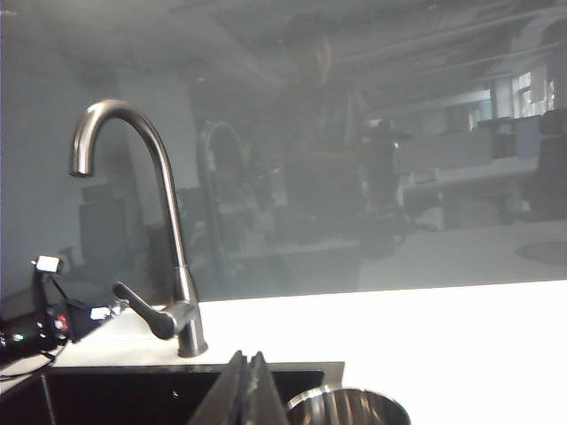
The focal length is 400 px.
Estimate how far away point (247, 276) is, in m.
0.69
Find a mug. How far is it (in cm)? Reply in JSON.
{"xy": [347, 408], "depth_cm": 28.7}
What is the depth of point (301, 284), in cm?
67.7
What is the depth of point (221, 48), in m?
0.65
